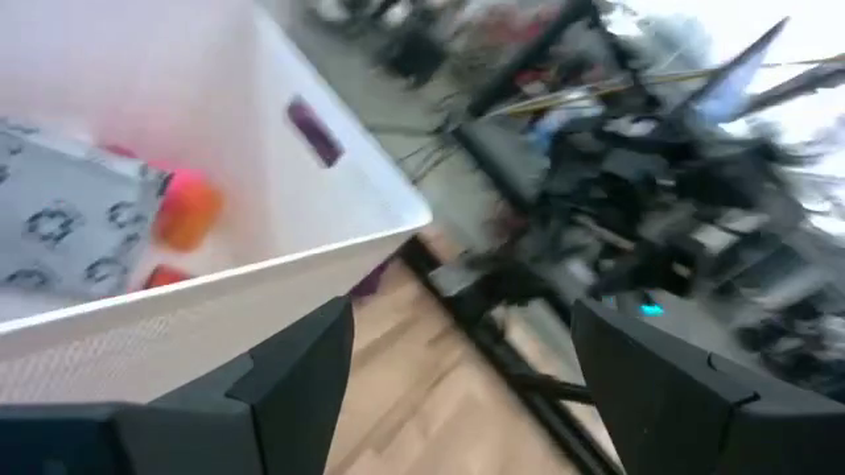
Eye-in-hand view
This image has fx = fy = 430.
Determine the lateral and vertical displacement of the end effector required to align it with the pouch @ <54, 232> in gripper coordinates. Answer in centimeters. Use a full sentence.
To line the gripper up with the pouch @ <54, 232> in its own frame, it should move 29.0 cm left and 4.7 cm down.
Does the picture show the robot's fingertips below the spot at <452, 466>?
No.
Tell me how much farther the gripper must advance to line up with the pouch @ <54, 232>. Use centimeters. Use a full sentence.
In the gripper's forward direction, the gap from the tips to the pouch @ <54, 232> measures 20.3 cm.
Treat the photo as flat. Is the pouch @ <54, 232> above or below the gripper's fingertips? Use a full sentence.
The pouch @ <54, 232> appears above the gripper's fingertips in the photo.
